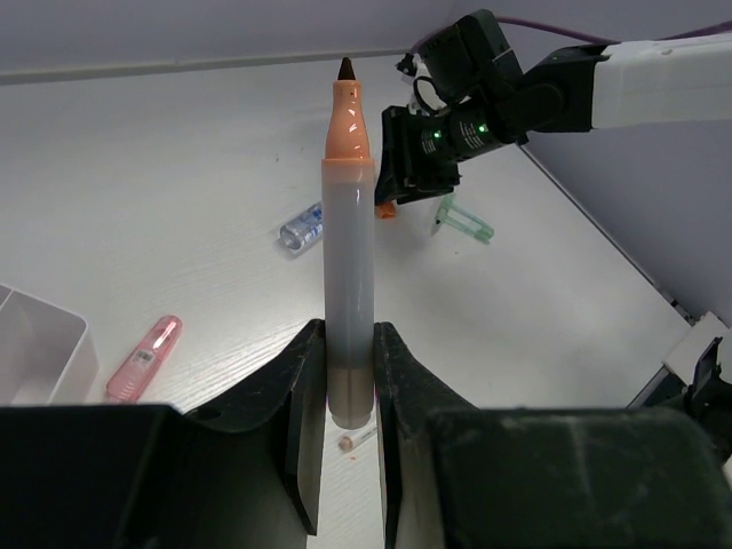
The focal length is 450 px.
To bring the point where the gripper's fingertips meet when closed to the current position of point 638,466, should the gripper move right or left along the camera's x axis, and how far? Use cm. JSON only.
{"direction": "right", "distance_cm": 2.5}

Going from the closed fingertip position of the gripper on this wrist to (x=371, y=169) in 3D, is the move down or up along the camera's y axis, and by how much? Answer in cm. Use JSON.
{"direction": "up", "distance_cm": 4.5}

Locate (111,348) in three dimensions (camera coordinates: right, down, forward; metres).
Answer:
(-0.226, 0.059, 0.389)

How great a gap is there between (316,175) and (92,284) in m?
0.296

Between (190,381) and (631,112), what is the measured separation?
0.432 m

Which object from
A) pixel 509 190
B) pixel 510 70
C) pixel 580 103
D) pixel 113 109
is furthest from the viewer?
pixel 509 190

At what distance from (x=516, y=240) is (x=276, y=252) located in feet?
1.173

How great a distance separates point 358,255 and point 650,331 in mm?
680

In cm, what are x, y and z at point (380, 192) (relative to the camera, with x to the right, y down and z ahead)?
(1.4, -11.2, 56.6)

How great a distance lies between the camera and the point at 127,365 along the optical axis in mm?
373

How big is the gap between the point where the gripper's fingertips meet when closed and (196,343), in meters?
0.311

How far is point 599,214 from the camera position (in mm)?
800

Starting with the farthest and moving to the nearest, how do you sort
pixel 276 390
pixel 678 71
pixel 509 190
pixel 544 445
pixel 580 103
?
1. pixel 509 190
2. pixel 580 103
3. pixel 678 71
4. pixel 276 390
5. pixel 544 445

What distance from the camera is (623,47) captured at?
1.151 feet

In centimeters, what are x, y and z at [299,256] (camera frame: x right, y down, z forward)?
(-8.0, -2.8, 51.1)

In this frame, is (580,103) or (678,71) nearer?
(678,71)

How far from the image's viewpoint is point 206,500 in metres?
0.038

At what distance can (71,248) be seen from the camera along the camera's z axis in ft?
1.396

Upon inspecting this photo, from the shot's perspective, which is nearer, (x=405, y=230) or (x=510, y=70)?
(x=510, y=70)

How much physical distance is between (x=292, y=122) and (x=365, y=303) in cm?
57.1

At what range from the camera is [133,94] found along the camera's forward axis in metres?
0.562

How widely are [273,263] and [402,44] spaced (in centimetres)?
62.6

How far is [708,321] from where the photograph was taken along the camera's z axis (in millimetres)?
702

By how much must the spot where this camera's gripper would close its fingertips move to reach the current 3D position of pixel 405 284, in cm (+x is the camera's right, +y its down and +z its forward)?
(4.9, -1.3, 39.1)

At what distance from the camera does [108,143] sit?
19.97 inches

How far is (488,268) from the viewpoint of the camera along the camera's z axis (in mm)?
605
